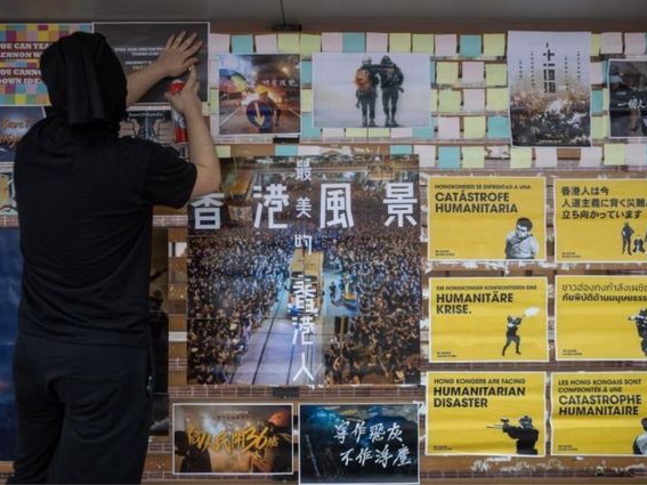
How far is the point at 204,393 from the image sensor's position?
11.3ft

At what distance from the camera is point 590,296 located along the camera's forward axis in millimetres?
3474

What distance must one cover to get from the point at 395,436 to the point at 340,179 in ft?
4.03

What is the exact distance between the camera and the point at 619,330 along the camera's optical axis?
11.4 feet

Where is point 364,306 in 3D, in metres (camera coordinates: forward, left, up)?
(3.45, -0.19, -0.30)

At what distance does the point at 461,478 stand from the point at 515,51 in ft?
6.63

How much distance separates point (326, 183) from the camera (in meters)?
3.46

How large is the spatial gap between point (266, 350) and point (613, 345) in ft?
5.33

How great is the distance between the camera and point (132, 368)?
264 centimetres

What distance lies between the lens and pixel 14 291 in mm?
3479

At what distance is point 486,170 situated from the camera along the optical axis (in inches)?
137

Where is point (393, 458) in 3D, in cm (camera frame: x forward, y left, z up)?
(346, -33, -101)

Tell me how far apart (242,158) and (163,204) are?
2.40 ft

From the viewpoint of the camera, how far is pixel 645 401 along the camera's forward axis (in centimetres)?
349

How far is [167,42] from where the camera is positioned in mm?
3448

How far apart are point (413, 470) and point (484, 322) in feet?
2.52

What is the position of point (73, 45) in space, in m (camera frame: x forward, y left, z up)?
(2.67, 0.90, 0.71)

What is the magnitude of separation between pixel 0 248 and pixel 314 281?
1.49 meters
